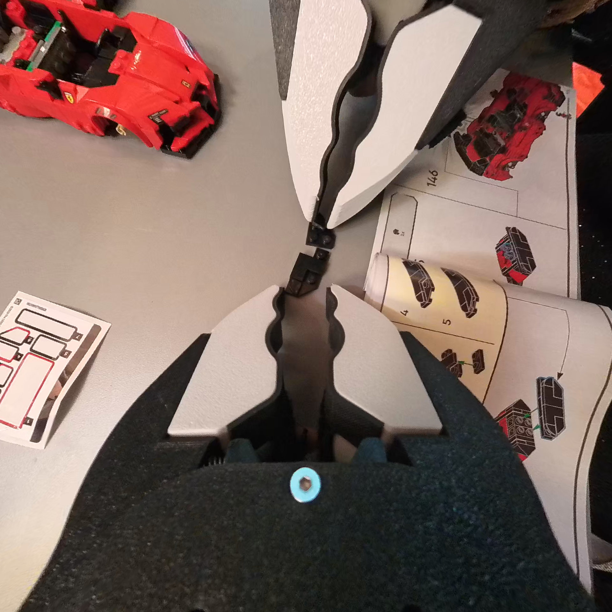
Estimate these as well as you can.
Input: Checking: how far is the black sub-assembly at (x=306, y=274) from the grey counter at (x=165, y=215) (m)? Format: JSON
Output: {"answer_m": 0.091}
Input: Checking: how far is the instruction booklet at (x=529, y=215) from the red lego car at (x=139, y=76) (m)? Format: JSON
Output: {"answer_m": 0.245}
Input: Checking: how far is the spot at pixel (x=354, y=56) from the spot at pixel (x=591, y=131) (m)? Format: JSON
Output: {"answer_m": 0.458}
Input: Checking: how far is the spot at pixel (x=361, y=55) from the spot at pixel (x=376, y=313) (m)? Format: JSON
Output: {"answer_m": 0.099}
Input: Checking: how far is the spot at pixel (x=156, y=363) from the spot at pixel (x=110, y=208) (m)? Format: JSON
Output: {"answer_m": 0.096}
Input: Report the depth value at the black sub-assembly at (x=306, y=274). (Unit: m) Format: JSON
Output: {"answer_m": 0.146}
